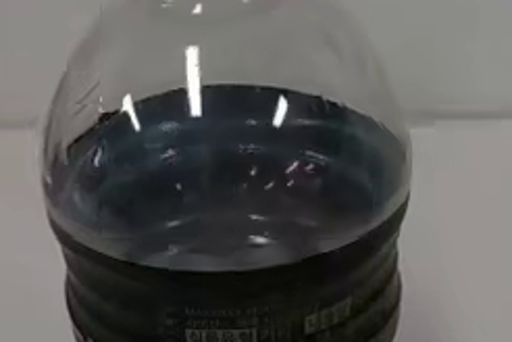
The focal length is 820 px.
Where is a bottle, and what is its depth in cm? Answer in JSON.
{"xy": [227, 192], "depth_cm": 13.0}
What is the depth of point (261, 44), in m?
0.130
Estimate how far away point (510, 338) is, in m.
0.283
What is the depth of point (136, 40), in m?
0.132
